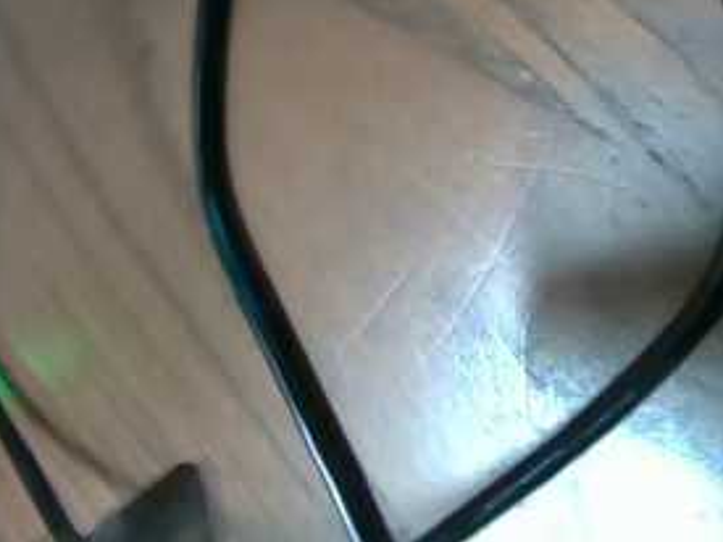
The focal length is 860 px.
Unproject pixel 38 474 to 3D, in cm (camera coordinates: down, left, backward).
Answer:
(4.8, 7.5, -21.4)

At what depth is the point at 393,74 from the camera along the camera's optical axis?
127mm

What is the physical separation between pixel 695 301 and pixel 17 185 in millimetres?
149

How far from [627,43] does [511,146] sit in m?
0.022

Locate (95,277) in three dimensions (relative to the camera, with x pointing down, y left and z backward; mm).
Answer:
(1, 54, -184)

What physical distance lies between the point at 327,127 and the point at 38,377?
10.7cm

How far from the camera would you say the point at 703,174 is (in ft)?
0.333

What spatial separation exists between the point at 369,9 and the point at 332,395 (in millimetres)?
64

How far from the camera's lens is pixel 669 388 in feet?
0.361

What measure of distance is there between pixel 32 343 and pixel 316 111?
103 mm

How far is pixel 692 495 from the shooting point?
0.365 ft

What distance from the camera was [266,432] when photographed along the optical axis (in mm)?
161

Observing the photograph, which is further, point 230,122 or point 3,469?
point 3,469

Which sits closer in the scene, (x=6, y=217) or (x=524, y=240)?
(x=524, y=240)

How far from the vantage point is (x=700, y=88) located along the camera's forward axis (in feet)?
0.326

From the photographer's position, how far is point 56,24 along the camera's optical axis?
0.175 metres

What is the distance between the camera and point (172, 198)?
16.4 cm

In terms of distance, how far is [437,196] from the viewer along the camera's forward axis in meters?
0.127

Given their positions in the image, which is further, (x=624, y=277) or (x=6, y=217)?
(x=6, y=217)

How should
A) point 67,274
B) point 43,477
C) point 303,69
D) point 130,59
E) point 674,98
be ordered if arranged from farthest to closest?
1. point 43,477
2. point 67,274
3. point 130,59
4. point 303,69
5. point 674,98

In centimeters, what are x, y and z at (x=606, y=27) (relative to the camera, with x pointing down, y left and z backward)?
(-3.1, -3.1, -10.5)

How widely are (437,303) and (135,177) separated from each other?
0.071m

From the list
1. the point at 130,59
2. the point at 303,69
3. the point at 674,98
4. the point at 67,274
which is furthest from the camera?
the point at 67,274
